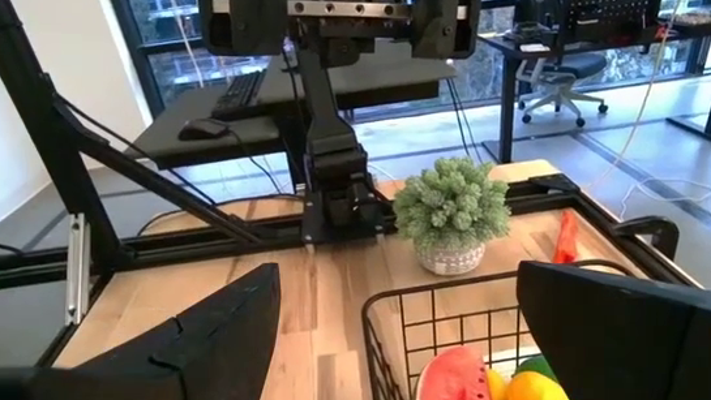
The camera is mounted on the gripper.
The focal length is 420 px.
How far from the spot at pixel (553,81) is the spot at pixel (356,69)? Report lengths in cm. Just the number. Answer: 288.8
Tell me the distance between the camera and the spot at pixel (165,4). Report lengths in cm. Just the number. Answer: 321.7
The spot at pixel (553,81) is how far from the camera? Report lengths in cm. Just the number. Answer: 341.1
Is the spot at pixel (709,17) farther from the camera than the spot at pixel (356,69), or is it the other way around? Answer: spot at pixel (709,17)
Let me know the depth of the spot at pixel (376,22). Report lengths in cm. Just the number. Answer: 30.5
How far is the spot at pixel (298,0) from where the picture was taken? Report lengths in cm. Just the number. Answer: 27.4
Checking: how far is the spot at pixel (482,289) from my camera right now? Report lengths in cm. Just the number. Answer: 51.0
